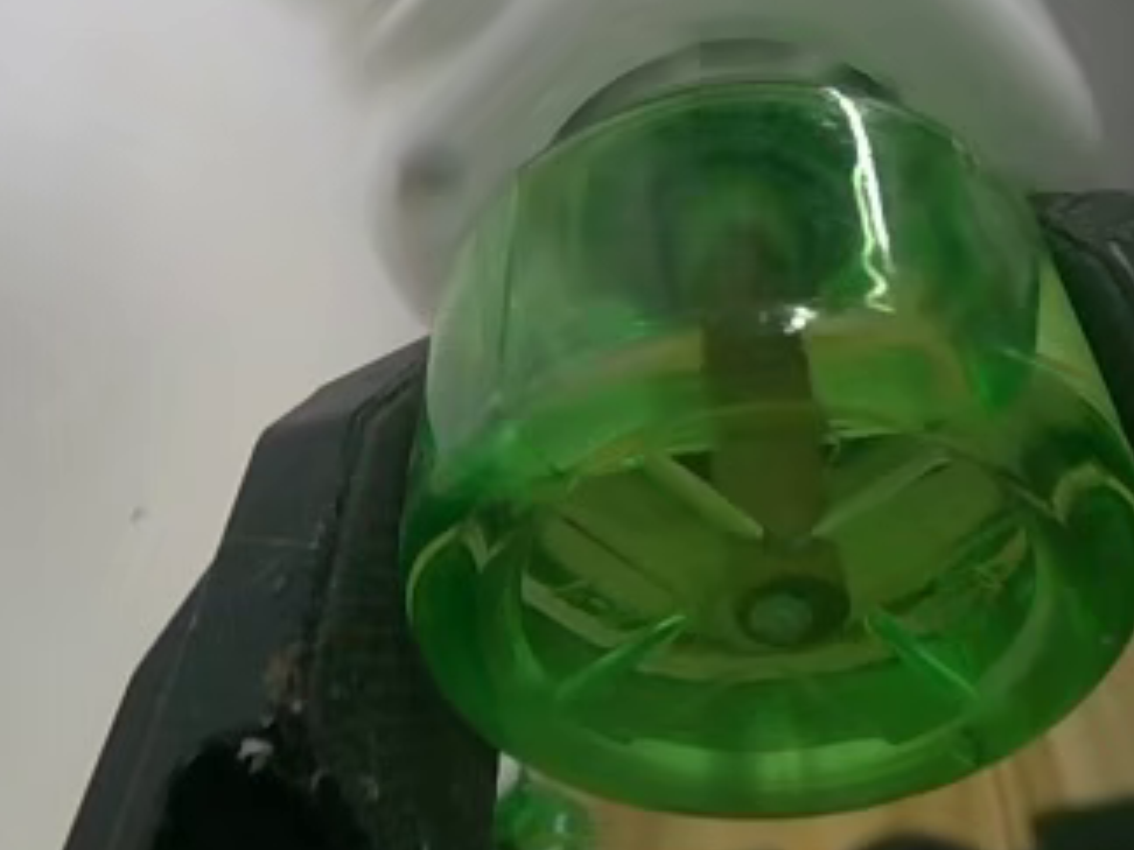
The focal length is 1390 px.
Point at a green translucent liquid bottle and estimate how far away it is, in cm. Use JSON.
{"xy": [778, 522], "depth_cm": 8.0}
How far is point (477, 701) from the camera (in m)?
0.08
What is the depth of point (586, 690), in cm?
8.3
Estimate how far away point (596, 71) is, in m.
0.10
